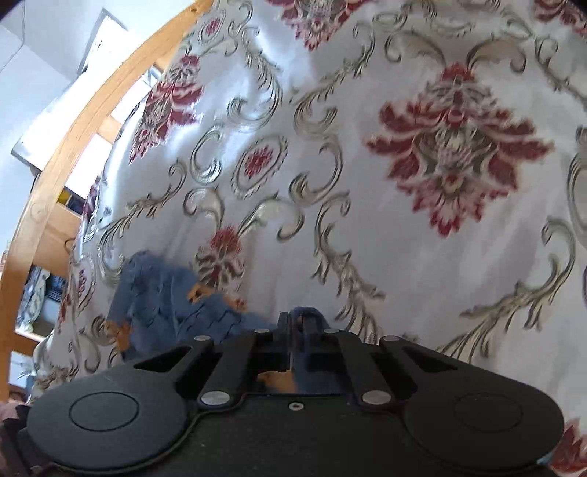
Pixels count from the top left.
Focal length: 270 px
Query: Which is at less depth: pixel <314, 18> or pixel <413, 195>? Reply in plain English.
Result: Of pixel <314, 18> and pixel <413, 195>, nearest the camera position is pixel <413, 195>.
Query: checking depth order, pixel <416, 136> or pixel <298, 149> nearer the camera? Reply in plain English.
Result: Out of pixel <416, 136> and pixel <298, 149>, closest to the camera is pixel <416, 136>.
Query: What's the camera depth reading for pixel <284, 413>? Reply in plain English.
Result: Measured from the camera, pixel <284, 413> is 5.2 cm away.
Query: How far does the camera sit from pixel <455, 135>? Reply in plain English.
Result: Pixel <455, 135> is at a depth of 18.8 cm.
Query: What distance is pixel <94, 278> from the camera at? Reply in plain English.
Result: The distance from the camera to pixel <94, 278> comes out to 28.2 cm.
